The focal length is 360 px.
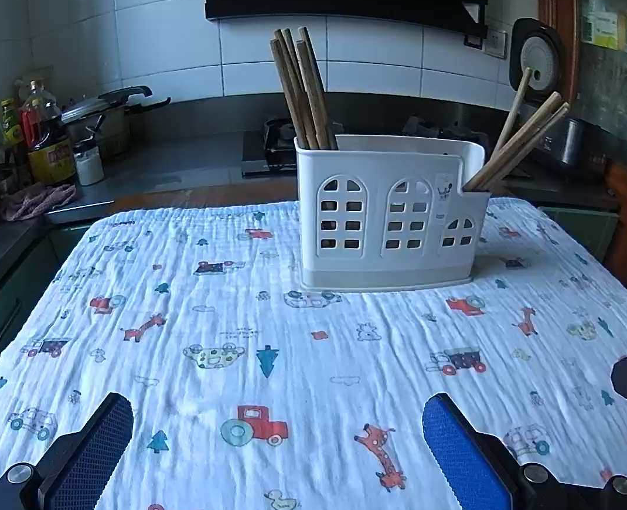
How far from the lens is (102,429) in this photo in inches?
3.03

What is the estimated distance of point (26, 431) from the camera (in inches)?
7.44

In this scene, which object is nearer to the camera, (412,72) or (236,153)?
(236,153)

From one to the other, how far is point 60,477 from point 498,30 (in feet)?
4.939

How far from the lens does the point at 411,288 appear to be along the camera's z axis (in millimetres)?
364

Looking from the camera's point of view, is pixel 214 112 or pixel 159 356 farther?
pixel 214 112

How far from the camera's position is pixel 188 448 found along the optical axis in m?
0.203

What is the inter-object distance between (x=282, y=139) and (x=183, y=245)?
1.689ft

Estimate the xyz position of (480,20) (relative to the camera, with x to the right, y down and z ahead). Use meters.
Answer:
(0.583, -0.810, 0.943)

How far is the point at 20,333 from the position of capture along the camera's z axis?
0.936ft

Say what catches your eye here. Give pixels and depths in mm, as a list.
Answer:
- white plastic utensil holder (387, 221): 325 mm

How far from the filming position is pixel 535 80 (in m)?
0.969

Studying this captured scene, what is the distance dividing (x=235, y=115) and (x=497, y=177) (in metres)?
0.931

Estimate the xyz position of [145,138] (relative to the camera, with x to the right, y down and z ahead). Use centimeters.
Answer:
(-52.4, -38.9, 102.8)

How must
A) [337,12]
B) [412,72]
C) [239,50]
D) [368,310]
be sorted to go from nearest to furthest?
[368,310]
[337,12]
[239,50]
[412,72]

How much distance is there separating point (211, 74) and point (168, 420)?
41.81 inches

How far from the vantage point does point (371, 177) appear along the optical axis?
0.302 m

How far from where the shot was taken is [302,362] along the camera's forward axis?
0.906ft
